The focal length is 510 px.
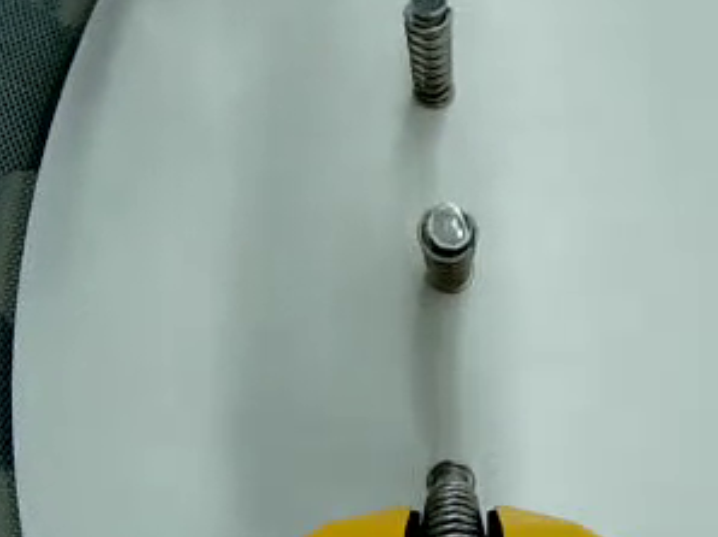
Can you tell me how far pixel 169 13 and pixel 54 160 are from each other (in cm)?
9.6

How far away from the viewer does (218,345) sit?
7.53 inches

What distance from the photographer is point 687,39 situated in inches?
7.18

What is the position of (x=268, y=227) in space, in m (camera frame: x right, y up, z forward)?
(-0.036, 0.016, 0.197)

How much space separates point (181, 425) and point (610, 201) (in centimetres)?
18.9

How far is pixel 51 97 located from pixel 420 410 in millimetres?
273

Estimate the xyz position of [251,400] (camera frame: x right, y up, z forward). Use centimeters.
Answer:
(-4.2, -4.9, 18.5)

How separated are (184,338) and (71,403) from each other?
0.071 meters

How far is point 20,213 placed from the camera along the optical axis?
0.774 ft

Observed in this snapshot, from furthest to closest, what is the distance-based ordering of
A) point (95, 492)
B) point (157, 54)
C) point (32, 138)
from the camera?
point (32, 138)
point (157, 54)
point (95, 492)

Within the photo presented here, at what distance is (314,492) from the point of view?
0.174m

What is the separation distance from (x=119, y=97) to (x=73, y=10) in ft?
0.341

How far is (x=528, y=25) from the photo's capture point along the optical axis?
0.196 m

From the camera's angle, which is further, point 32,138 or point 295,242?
point 32,138

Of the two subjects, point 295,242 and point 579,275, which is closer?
point 579,275

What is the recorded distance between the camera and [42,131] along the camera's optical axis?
25.3cm

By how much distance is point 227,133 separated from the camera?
0.209 metres

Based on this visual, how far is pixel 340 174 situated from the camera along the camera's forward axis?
0.196m

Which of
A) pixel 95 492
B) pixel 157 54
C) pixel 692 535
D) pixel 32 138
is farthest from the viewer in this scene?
pixel 32 138

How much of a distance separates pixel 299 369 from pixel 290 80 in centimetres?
12.0

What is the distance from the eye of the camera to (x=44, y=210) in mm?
222

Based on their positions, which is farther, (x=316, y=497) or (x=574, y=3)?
(x=574, y=3)

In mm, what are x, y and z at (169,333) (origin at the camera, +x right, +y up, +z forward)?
(-78, -26, 196)
